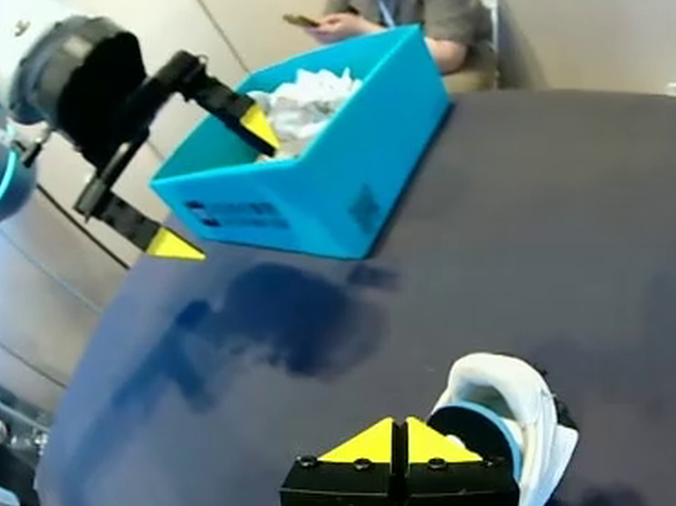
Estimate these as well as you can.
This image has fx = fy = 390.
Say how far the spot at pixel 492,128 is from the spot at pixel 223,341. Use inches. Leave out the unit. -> 17.2
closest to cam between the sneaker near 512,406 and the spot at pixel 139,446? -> sneaker near 512,406
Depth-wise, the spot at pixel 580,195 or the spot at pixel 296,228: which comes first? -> spot at pixel 580,195
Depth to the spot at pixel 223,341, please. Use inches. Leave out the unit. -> 17.8
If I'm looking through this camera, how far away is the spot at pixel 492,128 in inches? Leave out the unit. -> 17.9
